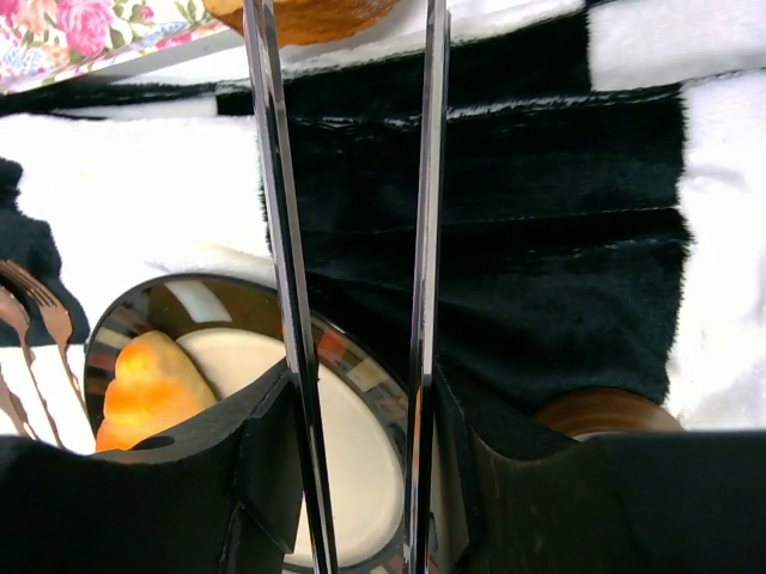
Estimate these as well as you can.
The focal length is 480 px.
If a tape measure were stretched from the golden-orange croissant at (150,383) to the cup at (605,413), which way would it unroll in the image, right or left?
right

If the image were rotated 180 degrees, which side of the cup at (605,413) would the golden-orange croissant at (150,383) be on, left or right?
right

